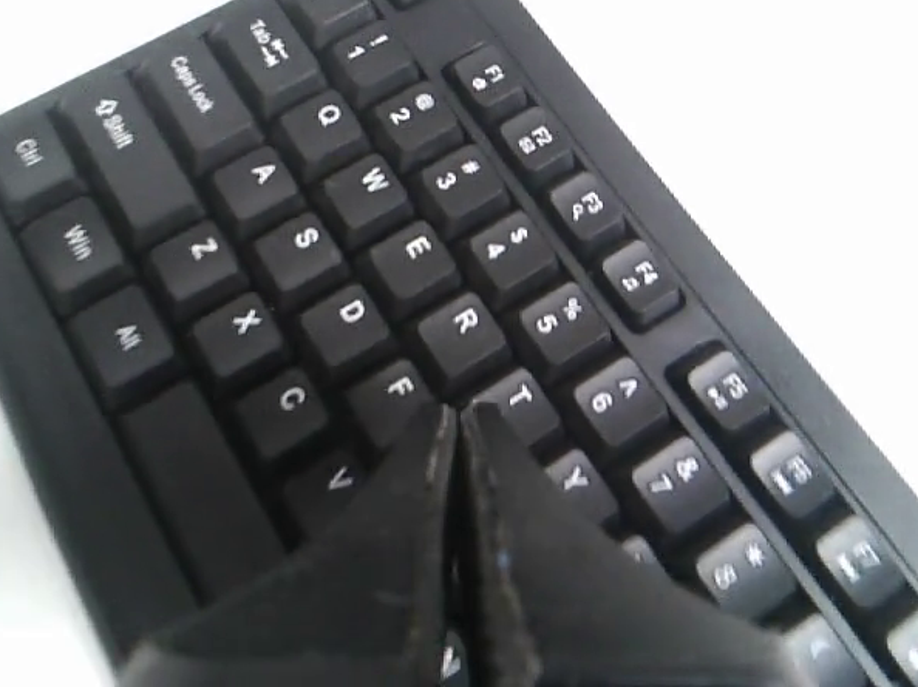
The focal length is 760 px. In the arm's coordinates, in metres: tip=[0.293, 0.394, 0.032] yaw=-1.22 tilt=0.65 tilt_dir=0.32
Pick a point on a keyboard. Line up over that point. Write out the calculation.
Keyboard: pixel (319, 212)
Spot straight below the gripper: (449, 503)
Offset right in the image ≈ -0.028 m
Offset up in the image ≈ 0.059 m
Image right, in the arm's axes = (cos(yaw), sin(yaw)) = (cos(-1.22), sin(-1.22)) = (0.344, -0.939)
Image up, in the arm's axes = (-sin(yaw), cos(yaw)) = (0.939, 0.344)
Move = offset right × image right + offset up × image up = -0.028 × (0.344, -0.939) + 0.059 × (0.939, 0.344) = (0.046, 0.047) m
Target = tip + move = (0.293, 0.394) + (0.046, 0.047) = (0.339, 0.441) m
Distance to move = √(0.046² + 0.047²) = 0.066 m
Lined up to begin with (within 0.02 m)? 0.066 ≥ 0.02, so no
